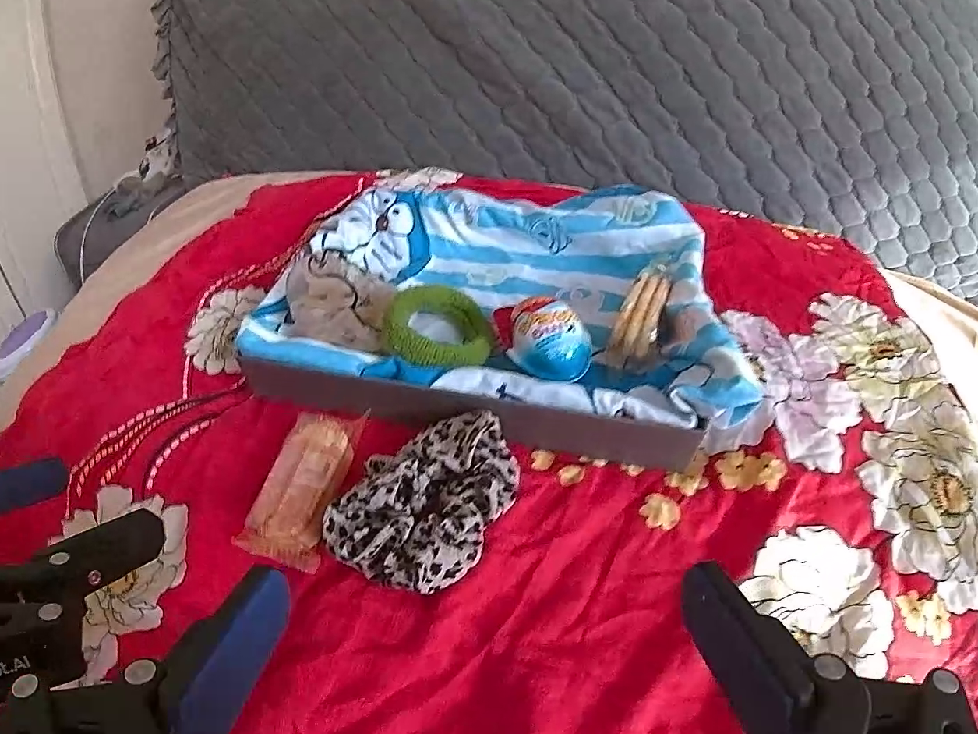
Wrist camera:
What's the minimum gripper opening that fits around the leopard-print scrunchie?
0.066 m
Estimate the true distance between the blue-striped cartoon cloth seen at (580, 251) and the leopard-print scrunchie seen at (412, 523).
0.281 m
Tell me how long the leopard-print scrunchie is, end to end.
0.102 m
